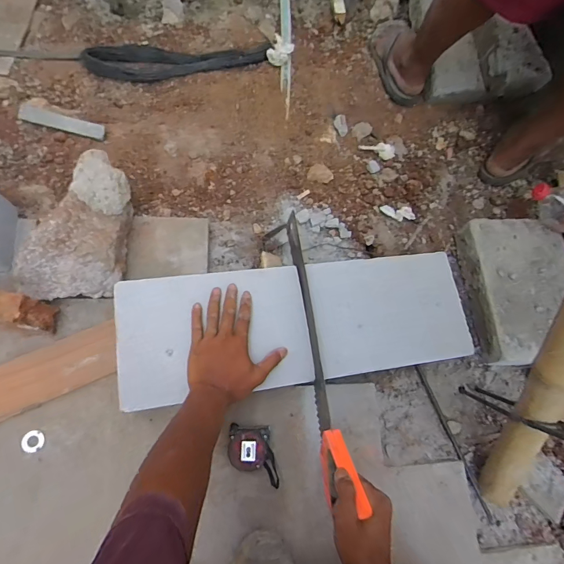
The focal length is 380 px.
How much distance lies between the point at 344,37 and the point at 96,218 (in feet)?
2.763

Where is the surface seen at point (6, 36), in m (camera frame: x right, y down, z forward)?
(-0.694, -0.619, 0.945)

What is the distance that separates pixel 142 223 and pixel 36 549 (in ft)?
1.788

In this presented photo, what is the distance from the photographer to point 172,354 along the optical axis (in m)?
0.577

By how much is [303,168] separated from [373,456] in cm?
62.4

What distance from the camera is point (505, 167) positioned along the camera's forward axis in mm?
924

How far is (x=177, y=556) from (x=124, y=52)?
1.034 m

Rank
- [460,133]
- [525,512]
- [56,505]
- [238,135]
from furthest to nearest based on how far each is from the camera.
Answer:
[460,133]
[238,135]
[525,512]
[56,505]

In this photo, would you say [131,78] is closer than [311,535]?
No

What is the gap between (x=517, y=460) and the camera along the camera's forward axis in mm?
588

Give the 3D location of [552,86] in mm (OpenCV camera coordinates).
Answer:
(635, -458, 880)

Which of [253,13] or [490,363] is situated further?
[253,13]

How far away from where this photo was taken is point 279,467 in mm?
621

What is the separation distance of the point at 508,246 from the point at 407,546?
23.52 inches

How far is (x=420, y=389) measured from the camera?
72.8 centimetres

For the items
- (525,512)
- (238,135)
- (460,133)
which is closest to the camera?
(525,512)

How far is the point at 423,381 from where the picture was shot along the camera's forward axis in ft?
2.396

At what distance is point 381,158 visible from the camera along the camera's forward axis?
0.917 m

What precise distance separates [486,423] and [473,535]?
0.633ft

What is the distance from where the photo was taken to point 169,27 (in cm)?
100.1

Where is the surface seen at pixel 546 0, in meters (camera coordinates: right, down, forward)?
(0.434, -0.462, 0.616)

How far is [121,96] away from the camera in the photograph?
0.917 m

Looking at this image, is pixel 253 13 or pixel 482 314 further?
pixel 253 13
